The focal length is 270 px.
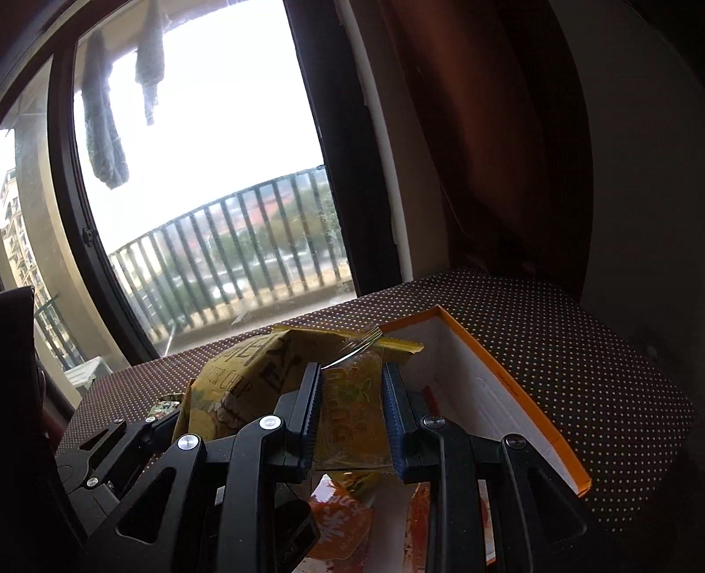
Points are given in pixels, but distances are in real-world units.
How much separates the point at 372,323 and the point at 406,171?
12.16 inches

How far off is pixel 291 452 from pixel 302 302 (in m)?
0.715

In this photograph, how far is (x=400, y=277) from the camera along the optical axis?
26.82 inches

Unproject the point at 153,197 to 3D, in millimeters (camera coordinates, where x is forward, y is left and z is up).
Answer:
(526, 514, 276)

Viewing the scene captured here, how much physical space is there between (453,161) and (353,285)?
44.3 centimetres

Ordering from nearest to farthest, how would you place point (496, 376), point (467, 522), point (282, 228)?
1. point (467, 522)
2. point (496, 376)
3. point (282, 228)

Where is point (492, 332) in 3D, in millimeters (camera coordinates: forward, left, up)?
(383, -219, -44)

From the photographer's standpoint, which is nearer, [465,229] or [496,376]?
[496,376]

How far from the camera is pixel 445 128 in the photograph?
0.372 metres

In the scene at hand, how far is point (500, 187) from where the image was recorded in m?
0.373

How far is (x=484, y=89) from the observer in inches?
10.94

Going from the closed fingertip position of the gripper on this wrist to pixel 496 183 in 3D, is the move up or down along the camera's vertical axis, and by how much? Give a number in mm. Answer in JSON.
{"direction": "up", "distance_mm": 236}

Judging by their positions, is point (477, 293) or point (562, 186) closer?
point (562, 186)

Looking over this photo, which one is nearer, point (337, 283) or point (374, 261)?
point (374, 261)

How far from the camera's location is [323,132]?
0.522 meters

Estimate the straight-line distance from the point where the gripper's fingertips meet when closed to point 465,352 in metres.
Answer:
0.152

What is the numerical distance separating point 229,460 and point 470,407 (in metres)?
0.249

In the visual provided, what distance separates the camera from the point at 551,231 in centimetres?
38.0

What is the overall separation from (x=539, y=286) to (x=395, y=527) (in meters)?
0.487

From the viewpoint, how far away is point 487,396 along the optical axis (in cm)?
21.2

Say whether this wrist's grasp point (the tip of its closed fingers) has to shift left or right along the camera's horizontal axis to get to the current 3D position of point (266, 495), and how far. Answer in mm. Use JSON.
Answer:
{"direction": "left", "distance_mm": 22}

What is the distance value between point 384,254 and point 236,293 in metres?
0.417

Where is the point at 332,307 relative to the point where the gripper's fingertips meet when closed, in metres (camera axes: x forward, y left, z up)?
(0.424, 0.040, 0.029)

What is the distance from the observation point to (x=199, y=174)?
54.1 cm

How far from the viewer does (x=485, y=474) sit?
2.46 inches

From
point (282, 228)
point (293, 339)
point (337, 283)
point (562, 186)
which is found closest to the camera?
point (293, 339)

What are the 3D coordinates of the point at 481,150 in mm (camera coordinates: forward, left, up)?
(352, -209, 247)
